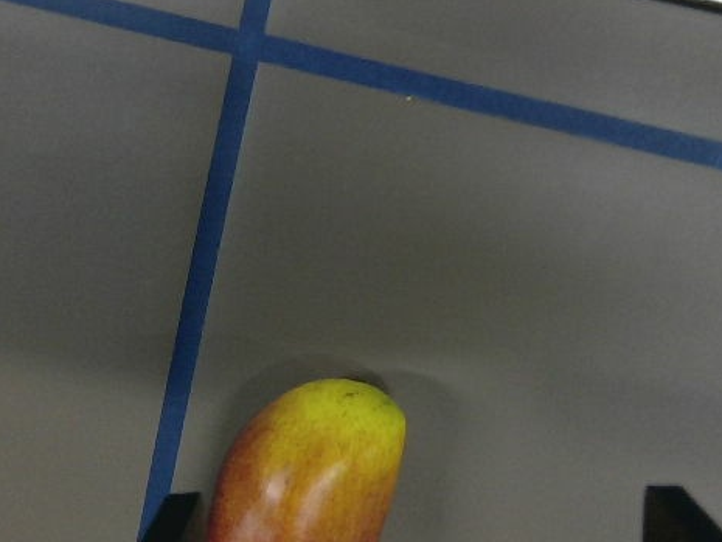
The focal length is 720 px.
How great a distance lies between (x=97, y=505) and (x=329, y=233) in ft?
0.485

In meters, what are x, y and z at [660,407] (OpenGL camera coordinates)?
(0.114, -0.052, -0.275)

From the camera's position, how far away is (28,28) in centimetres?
26.5

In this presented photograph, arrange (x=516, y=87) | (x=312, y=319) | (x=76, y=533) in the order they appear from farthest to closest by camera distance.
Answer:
(x=76, y=533), (x=312, y=319), (x=516, y=87)

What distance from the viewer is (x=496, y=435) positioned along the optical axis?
0.281 meters

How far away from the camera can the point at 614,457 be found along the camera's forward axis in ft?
0.916

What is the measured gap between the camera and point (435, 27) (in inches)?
10.07

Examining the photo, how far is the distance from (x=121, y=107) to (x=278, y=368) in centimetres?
11.6

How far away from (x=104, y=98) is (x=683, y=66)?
8.34 inches

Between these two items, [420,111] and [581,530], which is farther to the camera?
[581,530]

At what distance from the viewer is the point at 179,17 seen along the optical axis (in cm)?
26.1

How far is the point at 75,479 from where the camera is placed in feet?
0.971

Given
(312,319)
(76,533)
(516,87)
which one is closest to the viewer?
(516,87)

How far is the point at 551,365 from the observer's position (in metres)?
0.275

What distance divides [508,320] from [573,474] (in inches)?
2.61

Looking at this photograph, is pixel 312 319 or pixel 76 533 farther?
pixel 76 533

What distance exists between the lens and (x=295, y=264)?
27.5 cm

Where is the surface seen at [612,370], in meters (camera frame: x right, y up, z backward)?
(0.095, -0.038, -0.273)

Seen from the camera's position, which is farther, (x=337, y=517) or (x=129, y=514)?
(x=129, y=514)

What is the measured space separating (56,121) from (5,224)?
1.78 inches

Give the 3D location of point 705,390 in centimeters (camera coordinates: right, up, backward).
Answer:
(13.0, -4.5, -27.3)

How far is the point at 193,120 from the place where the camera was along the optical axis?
267mm

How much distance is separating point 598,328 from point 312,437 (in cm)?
11.5
